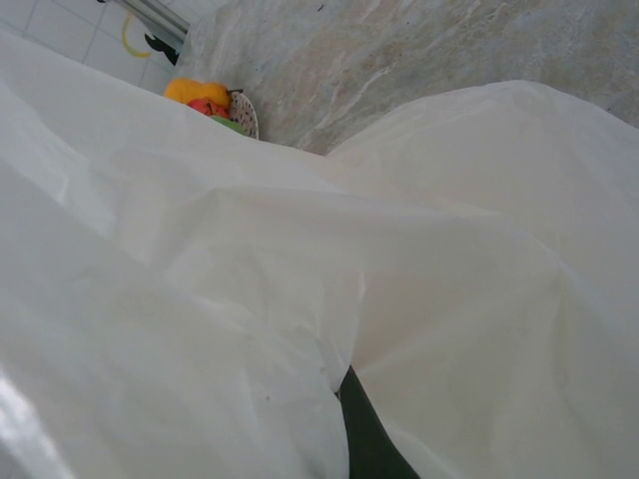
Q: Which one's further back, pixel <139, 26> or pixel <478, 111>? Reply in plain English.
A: I think pixel <139, 26>.
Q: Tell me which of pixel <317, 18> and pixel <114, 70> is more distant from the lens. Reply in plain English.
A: Pixel <114, 70>, it's more distant.
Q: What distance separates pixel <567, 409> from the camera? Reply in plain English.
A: It's about 17.5 cm away.
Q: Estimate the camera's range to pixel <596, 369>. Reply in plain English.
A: It's 17.5 cm away.
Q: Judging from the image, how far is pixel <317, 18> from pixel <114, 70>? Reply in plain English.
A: About 43.9 cm apart.
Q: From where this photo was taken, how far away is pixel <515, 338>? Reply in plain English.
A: I'd estimate 18.8 cm.
